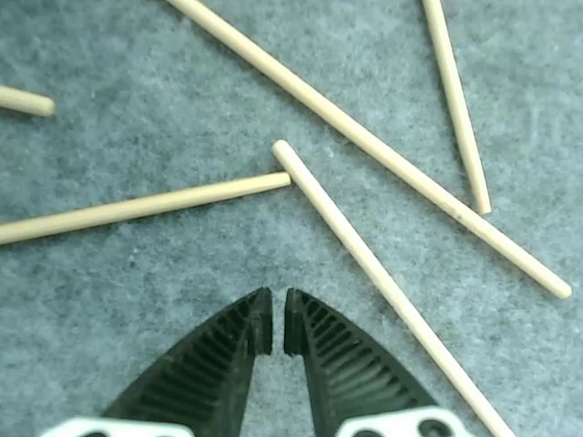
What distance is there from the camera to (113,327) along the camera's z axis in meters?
0.123

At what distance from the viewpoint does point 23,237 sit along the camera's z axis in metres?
0.117

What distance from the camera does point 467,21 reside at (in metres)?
0.145

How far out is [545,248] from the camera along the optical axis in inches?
5.80

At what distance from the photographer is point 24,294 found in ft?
0.392

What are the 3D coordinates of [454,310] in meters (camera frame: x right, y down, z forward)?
(0.052, 0.032, 0.142)

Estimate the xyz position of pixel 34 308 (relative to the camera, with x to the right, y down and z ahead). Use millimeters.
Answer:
(-78, 26, 120)

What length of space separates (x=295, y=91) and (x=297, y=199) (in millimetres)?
35

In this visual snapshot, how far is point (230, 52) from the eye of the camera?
0.131 meters

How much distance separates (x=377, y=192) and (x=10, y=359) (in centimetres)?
12.2

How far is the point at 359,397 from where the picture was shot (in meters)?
0.082

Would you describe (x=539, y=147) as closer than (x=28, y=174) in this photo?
No

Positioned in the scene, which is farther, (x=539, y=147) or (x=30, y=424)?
(x=539, y=147)

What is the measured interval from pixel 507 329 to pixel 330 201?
0.078 meters

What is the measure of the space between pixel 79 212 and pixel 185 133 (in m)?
0.039

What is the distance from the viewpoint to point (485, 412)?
0.138m

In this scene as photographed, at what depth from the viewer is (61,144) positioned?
4.82 inches

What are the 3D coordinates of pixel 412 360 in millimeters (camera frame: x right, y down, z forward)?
(37, 47, 139)

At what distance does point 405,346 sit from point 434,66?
96 millimetres
